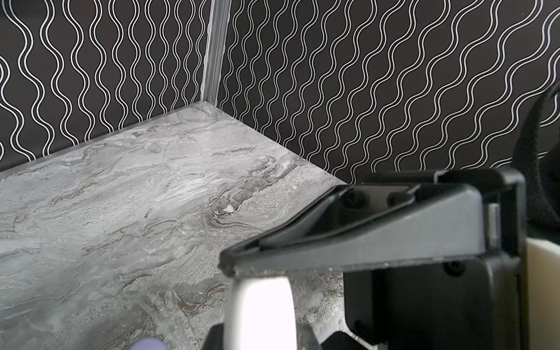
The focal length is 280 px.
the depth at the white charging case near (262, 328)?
7.2 cm
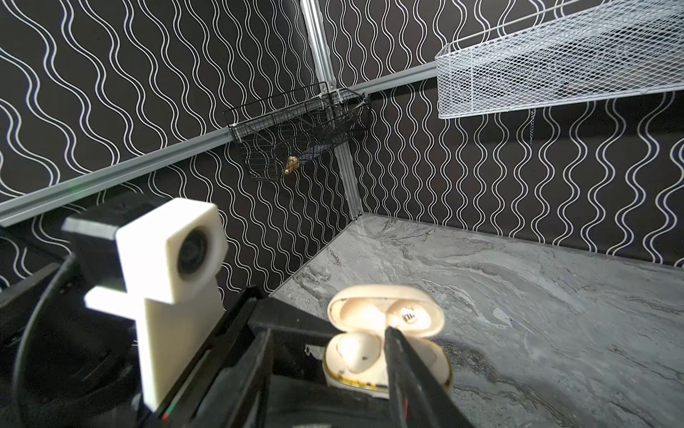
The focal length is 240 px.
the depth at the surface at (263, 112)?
63.0 cm
